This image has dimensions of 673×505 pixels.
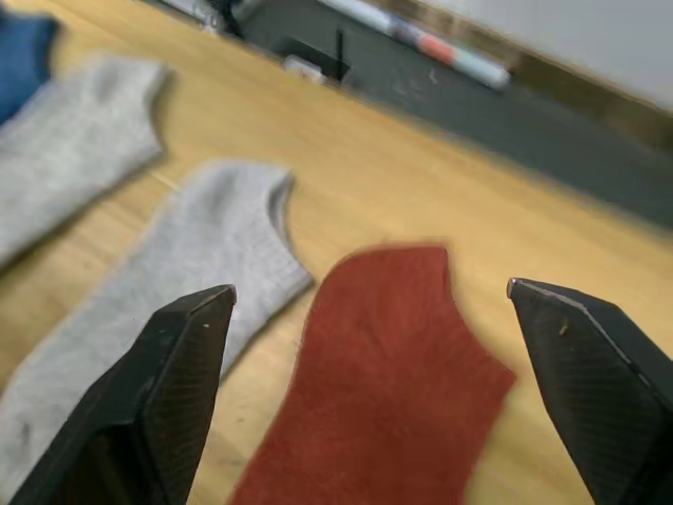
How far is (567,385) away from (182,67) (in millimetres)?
305

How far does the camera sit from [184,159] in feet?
0.859

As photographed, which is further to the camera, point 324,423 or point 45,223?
point 45,223

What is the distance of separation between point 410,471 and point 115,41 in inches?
13.72

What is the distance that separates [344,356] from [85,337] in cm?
13.9

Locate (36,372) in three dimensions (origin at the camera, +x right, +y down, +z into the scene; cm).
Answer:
(-16.0, 6.4, 21.7)

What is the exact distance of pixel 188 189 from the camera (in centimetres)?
24.9

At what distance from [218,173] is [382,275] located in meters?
0.118

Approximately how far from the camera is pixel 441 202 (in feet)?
0.768

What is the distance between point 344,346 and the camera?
20.6 centimetres

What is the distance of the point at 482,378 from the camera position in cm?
19.7

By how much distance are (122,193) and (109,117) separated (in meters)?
0.055

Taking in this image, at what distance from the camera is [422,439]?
0.189m

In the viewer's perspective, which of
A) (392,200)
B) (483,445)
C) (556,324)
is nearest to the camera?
(556,324)

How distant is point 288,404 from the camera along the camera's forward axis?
0.660 feet

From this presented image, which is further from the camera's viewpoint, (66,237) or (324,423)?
(66,237)

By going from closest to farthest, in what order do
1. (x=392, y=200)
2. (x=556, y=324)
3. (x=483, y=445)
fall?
(x=556, y=324)
(x=483, y=445)
(x=392, y=200)

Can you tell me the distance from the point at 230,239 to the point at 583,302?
18.9cm

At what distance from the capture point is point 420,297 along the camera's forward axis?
211mm

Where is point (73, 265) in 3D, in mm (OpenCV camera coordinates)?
(-157, 7, 242)

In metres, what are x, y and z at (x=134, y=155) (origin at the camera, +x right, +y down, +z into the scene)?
(-0.129, -0.062, 0.259)

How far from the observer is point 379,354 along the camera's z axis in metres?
0.203
